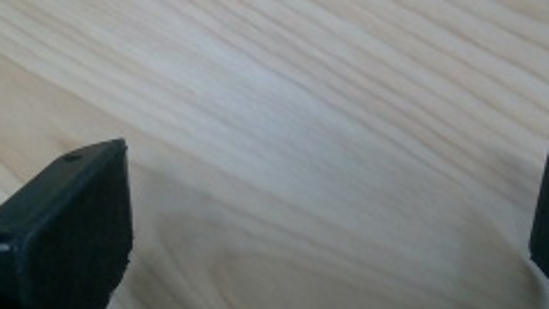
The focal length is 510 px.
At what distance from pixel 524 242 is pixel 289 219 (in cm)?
5.1

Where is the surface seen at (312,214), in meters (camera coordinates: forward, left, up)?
(0.113, -0.009, -0.013)

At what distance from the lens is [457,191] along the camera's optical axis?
114mm

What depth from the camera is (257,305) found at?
10.5cm

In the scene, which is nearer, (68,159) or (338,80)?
(68,159)

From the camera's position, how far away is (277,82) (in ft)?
0.425

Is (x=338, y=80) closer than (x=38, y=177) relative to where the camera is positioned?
No

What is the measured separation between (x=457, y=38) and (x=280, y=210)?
0.222 ft

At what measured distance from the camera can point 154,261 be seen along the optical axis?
0.110m

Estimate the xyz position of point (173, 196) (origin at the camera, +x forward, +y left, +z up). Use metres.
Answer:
(0.116, 0.023, -0.010)

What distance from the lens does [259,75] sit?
13.1 centimetres

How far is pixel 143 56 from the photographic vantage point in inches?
5.32

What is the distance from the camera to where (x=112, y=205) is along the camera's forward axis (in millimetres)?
86

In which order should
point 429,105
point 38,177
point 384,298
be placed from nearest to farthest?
point 38,177
point 384,298
point 429,105

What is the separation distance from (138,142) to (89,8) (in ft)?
0.159

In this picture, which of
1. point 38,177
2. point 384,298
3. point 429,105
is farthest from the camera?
point 429,105

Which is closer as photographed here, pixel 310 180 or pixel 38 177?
pixel 38 177

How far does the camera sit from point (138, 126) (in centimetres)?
12.5

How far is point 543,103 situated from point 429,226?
0.150ft

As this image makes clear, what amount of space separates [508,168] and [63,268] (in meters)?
0.096

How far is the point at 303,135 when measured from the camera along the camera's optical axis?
0.122 metres

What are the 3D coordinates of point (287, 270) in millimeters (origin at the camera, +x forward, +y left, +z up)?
(108, -3, -25)

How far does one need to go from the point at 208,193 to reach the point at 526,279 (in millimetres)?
71
